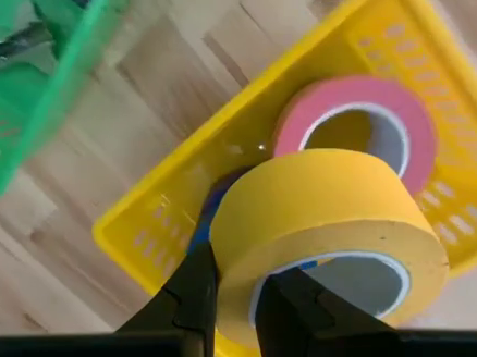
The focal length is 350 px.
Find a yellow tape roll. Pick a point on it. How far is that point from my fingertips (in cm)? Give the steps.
Where the fingertips would meet: pixel (236, 256), depth: about 10.9 cm
Yellow tape roll: pixel (326, 235), depth: about 7.8 cm
Forward = object depth - fingertip depth = 7.8 - 10.9 = -3.1 cm
Right of the fingertips: about 1.7 cm
Down from the fingertips: about -1.0 cm
Straight-line distance = sqrt(forward^2 + right^2 + down^2) = sqrt((-3.1)^2 + 1.7^2 + (-1.0)^2) = 3.7 cm
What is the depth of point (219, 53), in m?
0.177
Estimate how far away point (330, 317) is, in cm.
6.3
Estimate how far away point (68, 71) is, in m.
0.133
